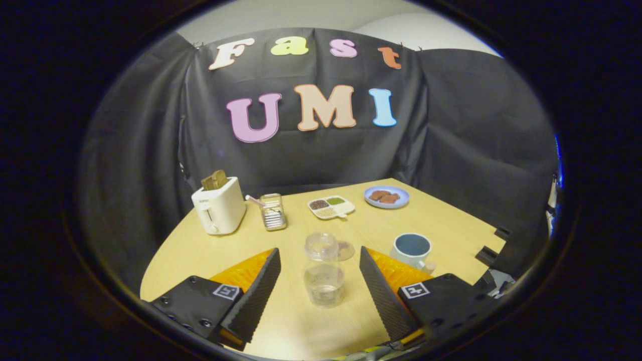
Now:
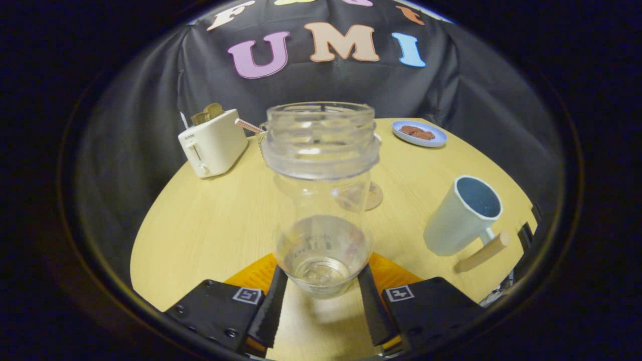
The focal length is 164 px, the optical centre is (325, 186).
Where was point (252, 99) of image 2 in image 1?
[247, 163]
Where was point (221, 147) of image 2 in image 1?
[229, 212]
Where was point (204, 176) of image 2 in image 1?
[213, 233]
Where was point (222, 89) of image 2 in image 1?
[221, 149]
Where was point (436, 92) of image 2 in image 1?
[405, 148]
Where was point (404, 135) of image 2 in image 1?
[373, 202]
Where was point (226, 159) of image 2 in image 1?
[233, 222]
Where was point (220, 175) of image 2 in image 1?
[228, 234]
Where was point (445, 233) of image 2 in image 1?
hidden
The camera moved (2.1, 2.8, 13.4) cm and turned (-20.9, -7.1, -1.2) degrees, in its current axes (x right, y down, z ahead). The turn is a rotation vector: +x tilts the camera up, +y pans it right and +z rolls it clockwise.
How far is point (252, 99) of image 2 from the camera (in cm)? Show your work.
Same point in image 1: (247, 163)
Lens distortion: too large to triangulate
Depth ≈ 58.4 cm
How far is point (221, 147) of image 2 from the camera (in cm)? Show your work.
Same point in image 1: (229, 212)
Lens distortion: too large to triangulate
Depth ≈ 33.7 cm
